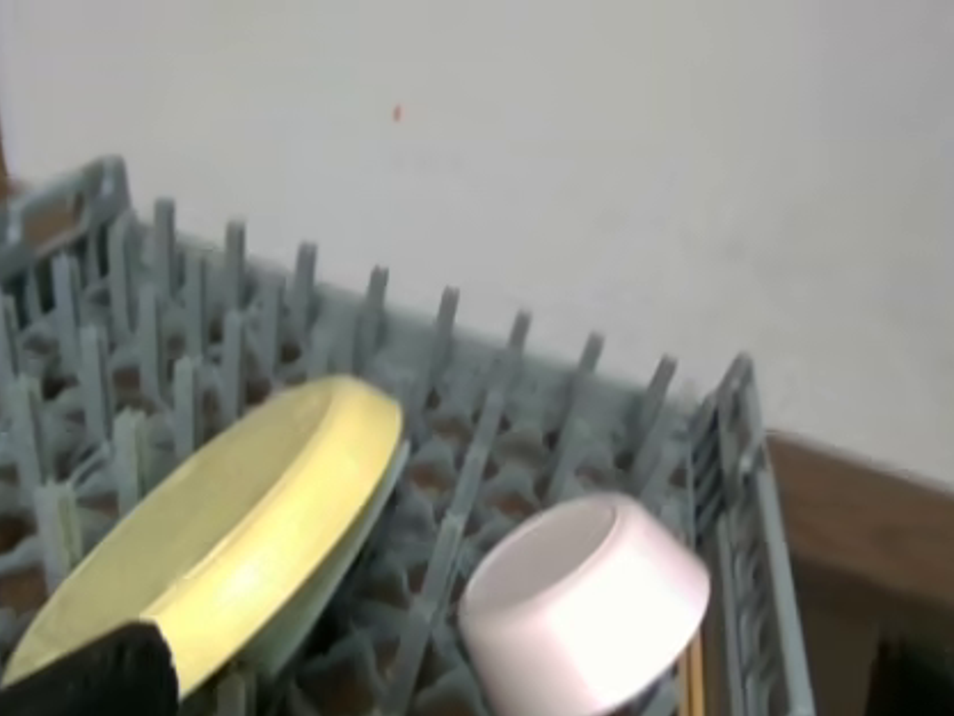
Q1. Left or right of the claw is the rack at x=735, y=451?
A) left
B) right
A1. B

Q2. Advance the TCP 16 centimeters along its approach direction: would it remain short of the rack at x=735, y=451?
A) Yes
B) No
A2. A

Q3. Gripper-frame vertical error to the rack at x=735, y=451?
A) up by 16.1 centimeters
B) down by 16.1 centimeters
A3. B

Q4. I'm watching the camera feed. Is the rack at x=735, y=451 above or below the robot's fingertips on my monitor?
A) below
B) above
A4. B

